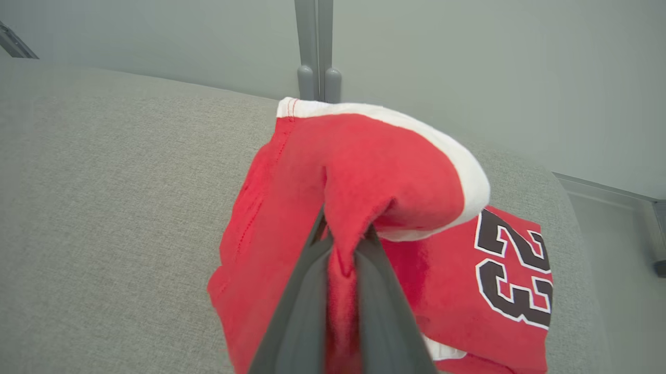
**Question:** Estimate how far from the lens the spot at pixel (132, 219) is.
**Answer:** 25.1 cm.

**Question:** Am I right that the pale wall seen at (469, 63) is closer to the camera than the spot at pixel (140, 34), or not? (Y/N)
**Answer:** Y.

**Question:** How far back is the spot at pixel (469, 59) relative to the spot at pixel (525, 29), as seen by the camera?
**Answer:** 6.7 cm.

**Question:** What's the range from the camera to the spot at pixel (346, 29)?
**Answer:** 51.4 cm.

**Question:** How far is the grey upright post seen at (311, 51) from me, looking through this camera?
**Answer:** 57.0 cm.

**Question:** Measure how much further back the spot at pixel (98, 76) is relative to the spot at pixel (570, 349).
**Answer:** 17.3 cm.

